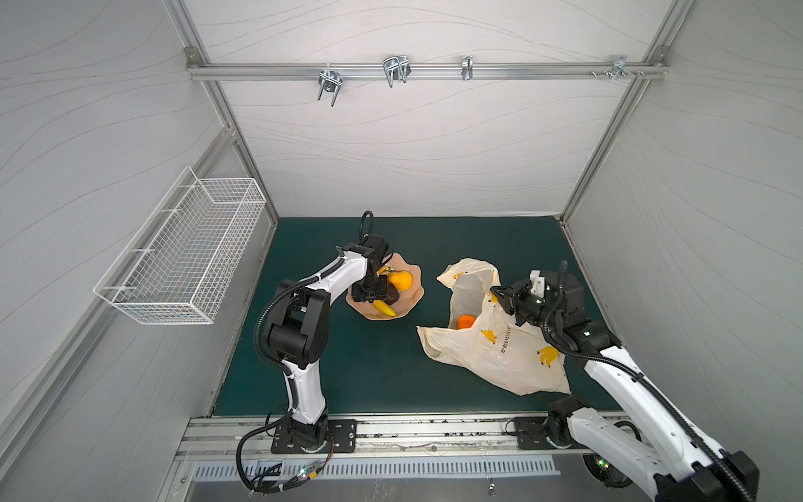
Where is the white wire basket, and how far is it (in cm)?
(181, 263), 70.2 cm
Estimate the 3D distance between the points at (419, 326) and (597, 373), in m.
0.398
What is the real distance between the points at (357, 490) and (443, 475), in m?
0.198
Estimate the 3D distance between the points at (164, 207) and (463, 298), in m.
0.829
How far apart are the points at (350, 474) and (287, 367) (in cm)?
36.2
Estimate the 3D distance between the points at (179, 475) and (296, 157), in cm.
91.1
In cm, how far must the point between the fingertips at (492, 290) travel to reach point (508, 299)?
10.0
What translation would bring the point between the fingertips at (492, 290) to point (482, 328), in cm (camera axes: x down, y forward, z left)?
8.0, -6.5, 4.1
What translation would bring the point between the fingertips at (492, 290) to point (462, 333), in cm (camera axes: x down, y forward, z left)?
9.0, -7.4, 8.9
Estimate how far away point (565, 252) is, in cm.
116.9
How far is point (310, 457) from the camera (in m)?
0.720
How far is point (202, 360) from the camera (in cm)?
82.6
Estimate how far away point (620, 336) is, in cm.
97.6
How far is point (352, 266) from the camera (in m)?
0.646
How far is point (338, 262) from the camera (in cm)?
64.3
